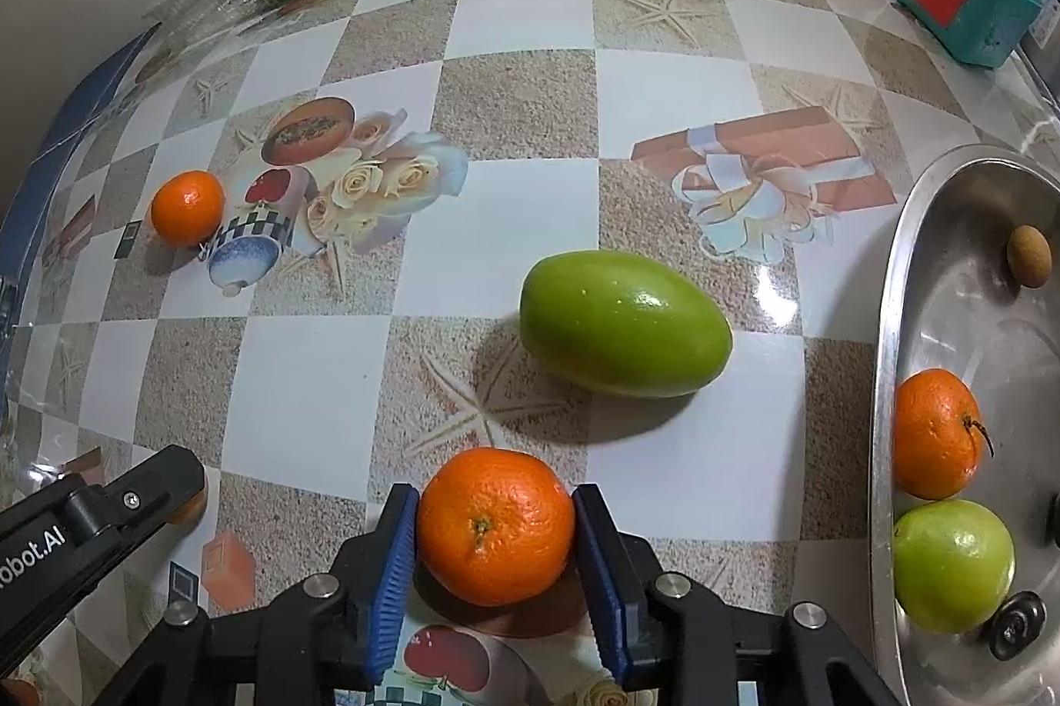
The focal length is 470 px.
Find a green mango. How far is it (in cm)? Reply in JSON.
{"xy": [624, 323], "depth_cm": 10.1}
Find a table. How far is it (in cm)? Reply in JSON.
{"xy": [307, 356], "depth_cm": 15.7}
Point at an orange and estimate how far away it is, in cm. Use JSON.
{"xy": [497, 527], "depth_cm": 9.7}
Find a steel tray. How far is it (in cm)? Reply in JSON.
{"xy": [885, 387], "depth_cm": 8.3}
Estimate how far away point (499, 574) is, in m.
0.095
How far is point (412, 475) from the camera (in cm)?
13.9
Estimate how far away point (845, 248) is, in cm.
12.0
